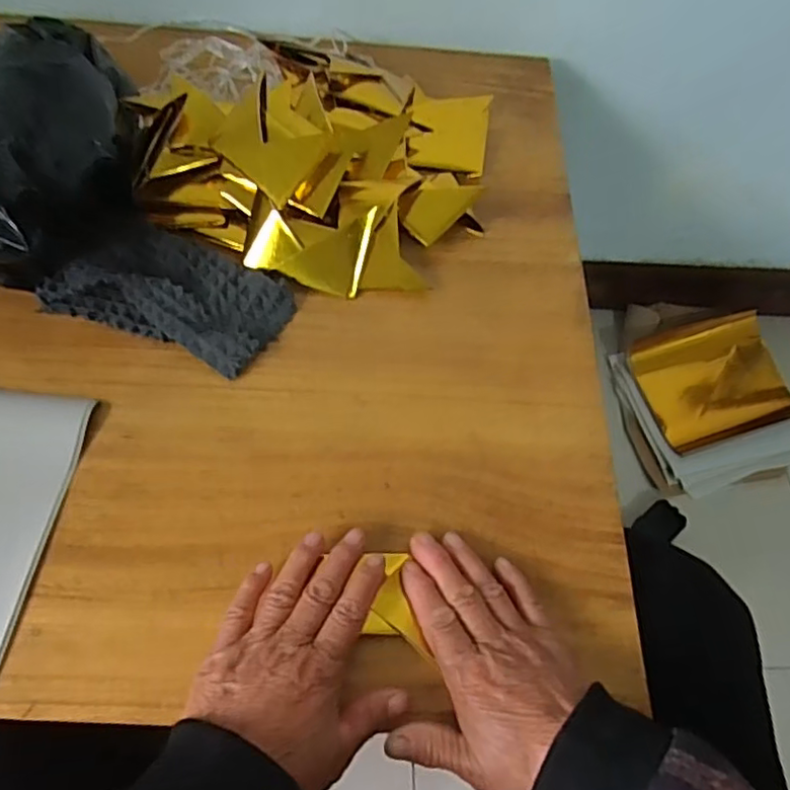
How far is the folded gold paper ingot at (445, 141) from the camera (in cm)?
60.9
